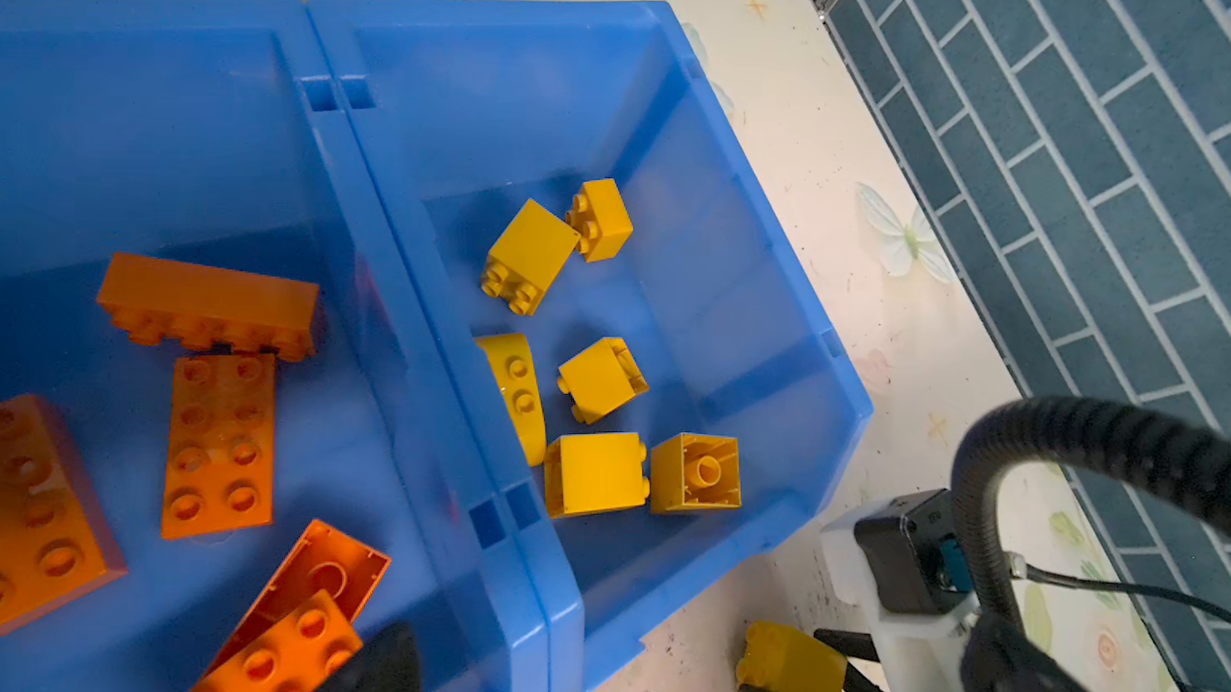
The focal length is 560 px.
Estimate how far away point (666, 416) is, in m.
0.312
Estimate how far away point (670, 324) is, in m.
0.323
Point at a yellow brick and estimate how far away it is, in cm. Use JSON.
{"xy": [591, 463], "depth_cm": 25.5}
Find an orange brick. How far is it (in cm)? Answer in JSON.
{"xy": [199, 304], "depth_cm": 20.9}
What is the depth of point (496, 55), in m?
0.223
